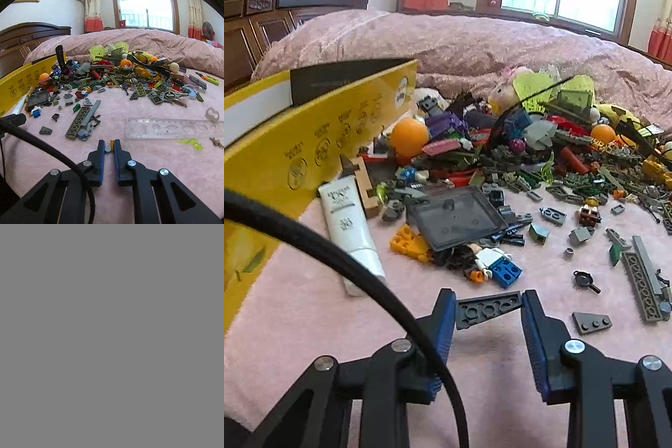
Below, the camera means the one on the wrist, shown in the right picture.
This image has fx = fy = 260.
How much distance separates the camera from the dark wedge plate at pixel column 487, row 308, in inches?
4.5 inches
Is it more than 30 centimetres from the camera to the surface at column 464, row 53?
yes
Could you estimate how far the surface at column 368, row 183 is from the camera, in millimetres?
222 millimetres
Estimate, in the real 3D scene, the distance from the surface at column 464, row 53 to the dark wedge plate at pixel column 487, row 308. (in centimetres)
57.7 centimetres
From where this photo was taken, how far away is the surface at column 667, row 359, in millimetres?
106 millimetres
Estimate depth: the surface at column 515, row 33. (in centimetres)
52.0 centimetres
